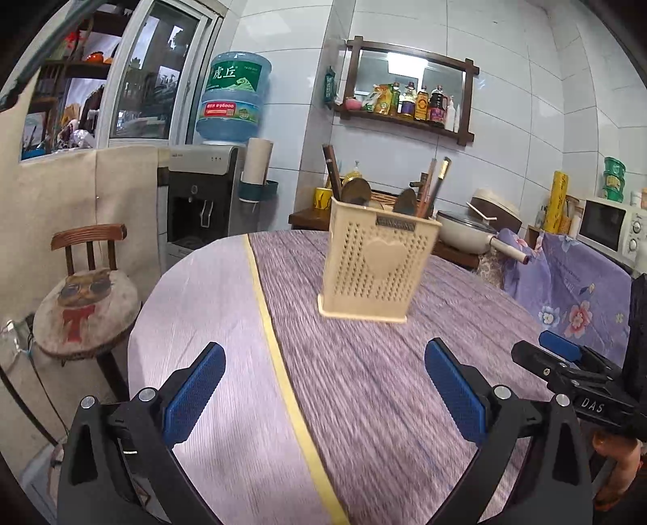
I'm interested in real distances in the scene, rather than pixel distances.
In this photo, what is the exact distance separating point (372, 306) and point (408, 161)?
3.741 ft

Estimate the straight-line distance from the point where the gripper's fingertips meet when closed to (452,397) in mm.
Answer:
74

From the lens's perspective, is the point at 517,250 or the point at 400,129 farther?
the point at 400,129

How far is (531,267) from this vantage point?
2.464ft

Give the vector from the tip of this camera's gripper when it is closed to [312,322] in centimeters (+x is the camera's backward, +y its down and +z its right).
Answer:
(-18.7, 3.2, -1.5)

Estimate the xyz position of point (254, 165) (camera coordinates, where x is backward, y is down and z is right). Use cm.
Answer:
(-78.5, -37.0, -24.5)

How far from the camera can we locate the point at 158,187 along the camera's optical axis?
79.7 cm

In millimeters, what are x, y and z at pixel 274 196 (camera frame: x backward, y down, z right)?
(-1033, -325, -218)

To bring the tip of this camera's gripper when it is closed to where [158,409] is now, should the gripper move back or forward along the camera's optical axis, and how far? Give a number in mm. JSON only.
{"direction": "back", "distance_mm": 72}

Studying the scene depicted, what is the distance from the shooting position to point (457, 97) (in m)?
0.98

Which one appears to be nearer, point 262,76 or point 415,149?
point 262,76

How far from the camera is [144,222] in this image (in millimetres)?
777

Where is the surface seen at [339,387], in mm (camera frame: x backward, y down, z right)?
(-222, 113, 14)

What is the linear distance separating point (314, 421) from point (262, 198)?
2.708 ft

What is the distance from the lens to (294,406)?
193 mm

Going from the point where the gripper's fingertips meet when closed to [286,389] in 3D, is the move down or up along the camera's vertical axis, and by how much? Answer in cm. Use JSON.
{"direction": "down", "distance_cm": 7.4}

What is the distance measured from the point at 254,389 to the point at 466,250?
935mm

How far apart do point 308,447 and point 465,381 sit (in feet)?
0.46

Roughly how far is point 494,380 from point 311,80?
1.13 metres

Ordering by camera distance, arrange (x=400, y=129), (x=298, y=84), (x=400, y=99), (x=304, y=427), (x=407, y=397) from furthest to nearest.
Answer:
(x=400, y=129) → (x=400, y=99) → (x=298, y=84) → (x=407, y=397) → (x=304, y=427)

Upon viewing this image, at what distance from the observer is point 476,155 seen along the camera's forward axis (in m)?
1.08

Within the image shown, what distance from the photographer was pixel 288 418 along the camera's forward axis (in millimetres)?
179

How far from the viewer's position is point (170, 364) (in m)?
0.20

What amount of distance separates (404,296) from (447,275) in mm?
325

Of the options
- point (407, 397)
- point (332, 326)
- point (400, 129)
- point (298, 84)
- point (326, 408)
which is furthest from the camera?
point (400, 129)

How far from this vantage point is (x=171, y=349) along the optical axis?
0.712 ft

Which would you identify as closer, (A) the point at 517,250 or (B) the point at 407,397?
(B) the point at 407,397
